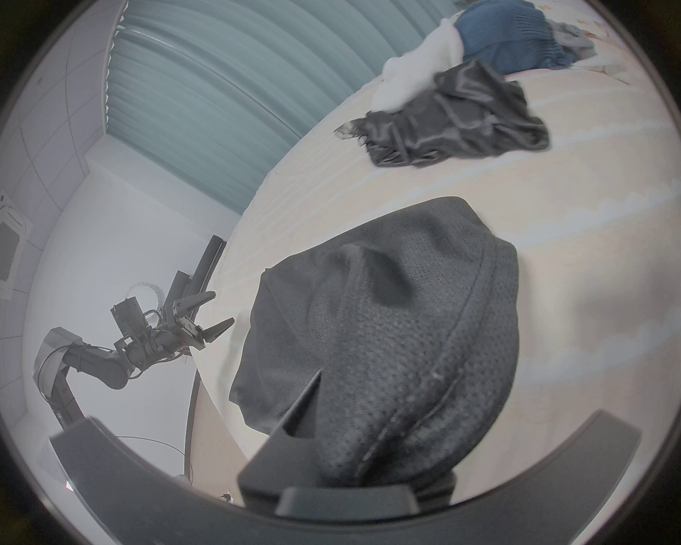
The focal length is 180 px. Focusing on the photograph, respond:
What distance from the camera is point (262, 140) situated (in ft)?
4.621

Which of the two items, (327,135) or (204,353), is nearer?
(204,353)

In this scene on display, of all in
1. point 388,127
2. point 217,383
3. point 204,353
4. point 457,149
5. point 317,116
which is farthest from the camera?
point 317,116

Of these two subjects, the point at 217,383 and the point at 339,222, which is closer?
the point at 339,222

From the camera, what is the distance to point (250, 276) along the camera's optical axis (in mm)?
412

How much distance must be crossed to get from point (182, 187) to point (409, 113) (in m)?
2.952

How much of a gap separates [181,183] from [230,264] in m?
2.369

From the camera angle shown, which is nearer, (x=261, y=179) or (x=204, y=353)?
(x=204, y=353)

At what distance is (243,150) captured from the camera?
1509mm

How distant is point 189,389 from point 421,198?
302.9 cm

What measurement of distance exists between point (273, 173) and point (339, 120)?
0.704 metres

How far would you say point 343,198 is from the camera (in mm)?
254

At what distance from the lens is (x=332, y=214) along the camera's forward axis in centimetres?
25.7

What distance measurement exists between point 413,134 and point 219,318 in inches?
24.34

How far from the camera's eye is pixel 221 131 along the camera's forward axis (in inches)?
50.53

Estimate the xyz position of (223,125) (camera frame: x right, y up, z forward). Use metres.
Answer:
(-1.089, 1.368, 1.238)

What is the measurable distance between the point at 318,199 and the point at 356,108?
49.3 cm

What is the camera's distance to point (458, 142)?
0.123 metres

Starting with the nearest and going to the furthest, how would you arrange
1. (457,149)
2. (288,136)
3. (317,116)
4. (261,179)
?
(457,149)
(317,116)
(288,136)
(261,179)

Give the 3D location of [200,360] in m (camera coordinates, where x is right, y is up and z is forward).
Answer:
(-0.472, -0.295, 0.493)

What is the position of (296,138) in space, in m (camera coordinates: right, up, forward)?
(-0.389, 1.188, 1.378)

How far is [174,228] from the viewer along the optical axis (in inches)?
78.96

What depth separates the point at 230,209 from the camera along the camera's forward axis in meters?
2.361
